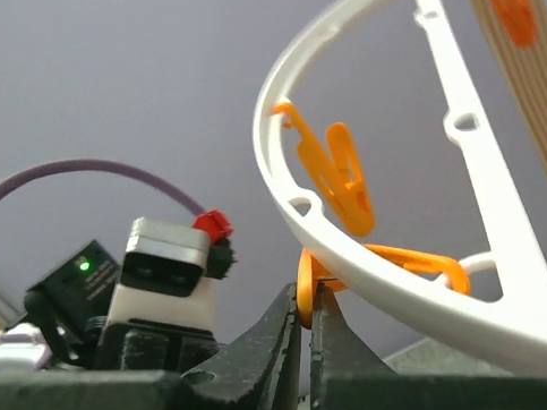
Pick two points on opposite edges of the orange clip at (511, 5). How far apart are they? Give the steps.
Actual size ≈ 2.5 cm
Endpoints: (496, 11), (528, 0)
Apparent size = √((528 - 496)² + (11 - 0)²) = 34 px
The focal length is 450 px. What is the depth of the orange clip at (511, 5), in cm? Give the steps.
Depth = focal length · actual size / apparent size = 450 · 2.5 / 34 = 33.1 cm
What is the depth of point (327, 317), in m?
0.109
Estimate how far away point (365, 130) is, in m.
0.698
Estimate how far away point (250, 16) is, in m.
0.631
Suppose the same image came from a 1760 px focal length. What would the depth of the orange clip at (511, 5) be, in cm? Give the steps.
Depth = focal length · actual size / apparent size = 1760 · 2.5 / 34 = 129.4 cm
